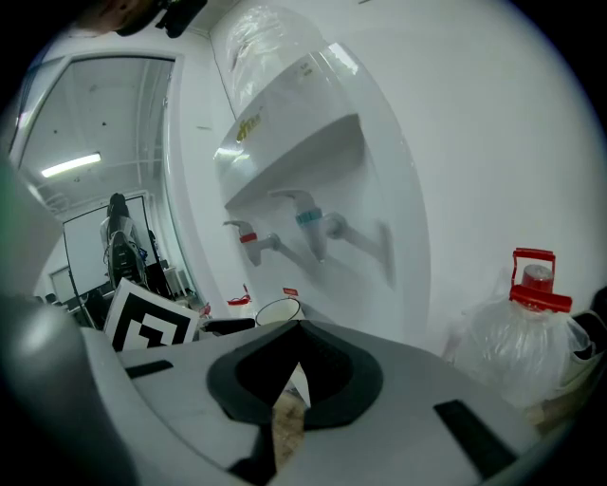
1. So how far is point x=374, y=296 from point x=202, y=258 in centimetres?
69.0
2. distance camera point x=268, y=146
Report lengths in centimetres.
13.5
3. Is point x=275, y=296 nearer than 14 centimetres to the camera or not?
nope
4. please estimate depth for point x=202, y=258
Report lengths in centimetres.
57.7
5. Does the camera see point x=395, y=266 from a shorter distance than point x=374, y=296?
yep
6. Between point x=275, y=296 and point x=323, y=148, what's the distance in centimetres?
26.0
